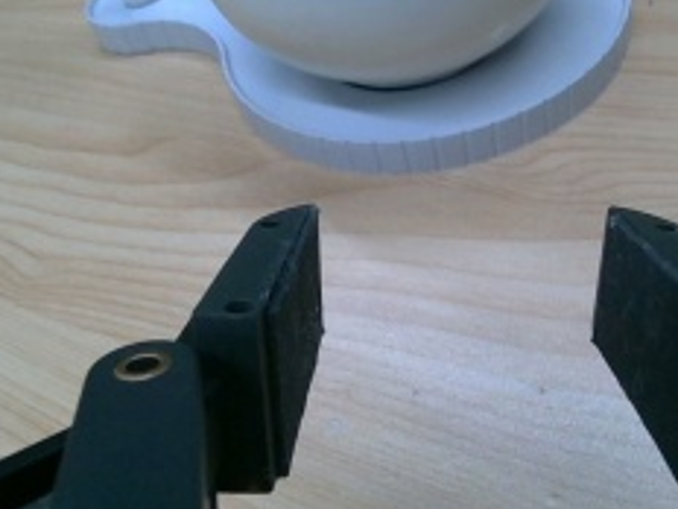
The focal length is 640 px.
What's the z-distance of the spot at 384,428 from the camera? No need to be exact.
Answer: 17 cm
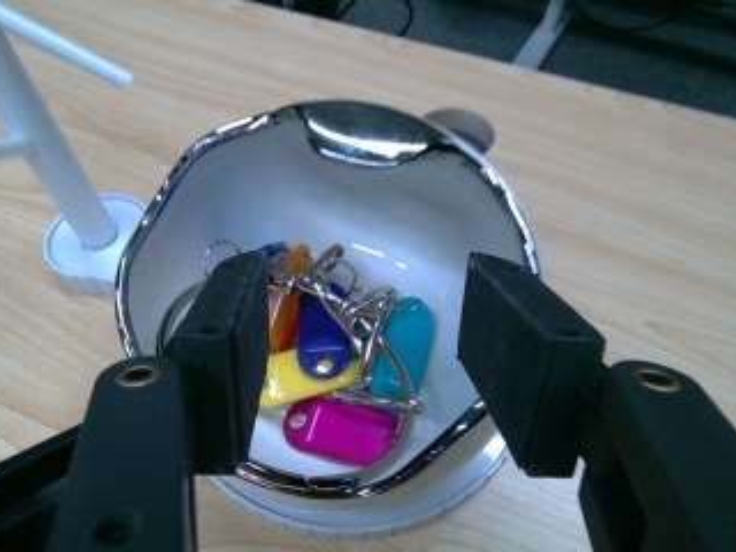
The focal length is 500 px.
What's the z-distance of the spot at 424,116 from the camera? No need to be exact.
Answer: 33 cm
